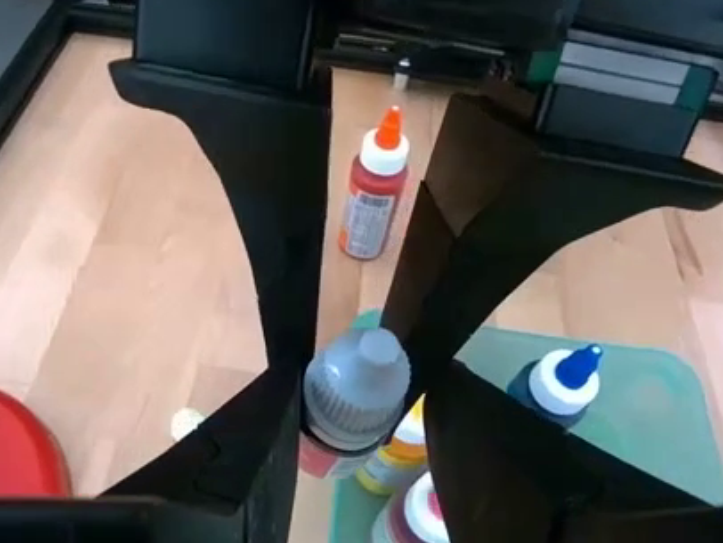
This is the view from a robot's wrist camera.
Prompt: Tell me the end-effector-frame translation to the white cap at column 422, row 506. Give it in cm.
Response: 3.3 cm to the right, then 10.5 cm down, then 8.4 cm forward

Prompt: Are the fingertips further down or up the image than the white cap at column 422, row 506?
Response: up

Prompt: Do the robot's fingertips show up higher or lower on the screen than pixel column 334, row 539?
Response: higher

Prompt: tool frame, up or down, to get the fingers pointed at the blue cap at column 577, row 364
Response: down

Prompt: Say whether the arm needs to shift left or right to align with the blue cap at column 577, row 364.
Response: right

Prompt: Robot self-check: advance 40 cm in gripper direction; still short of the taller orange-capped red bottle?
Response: no

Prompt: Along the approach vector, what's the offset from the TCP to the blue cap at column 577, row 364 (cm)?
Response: 12.8 cm

